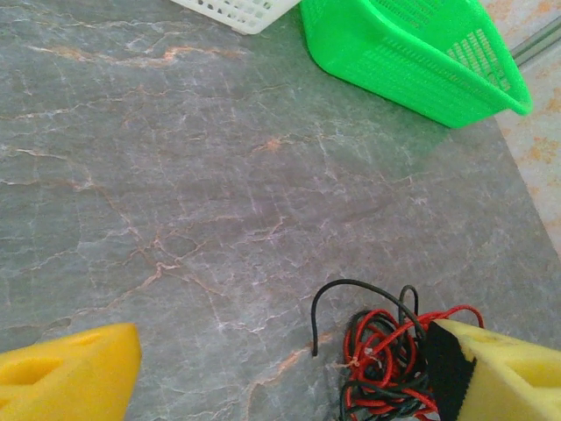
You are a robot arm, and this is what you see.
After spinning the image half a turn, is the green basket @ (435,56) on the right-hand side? no
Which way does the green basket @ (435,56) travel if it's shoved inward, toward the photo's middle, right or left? left
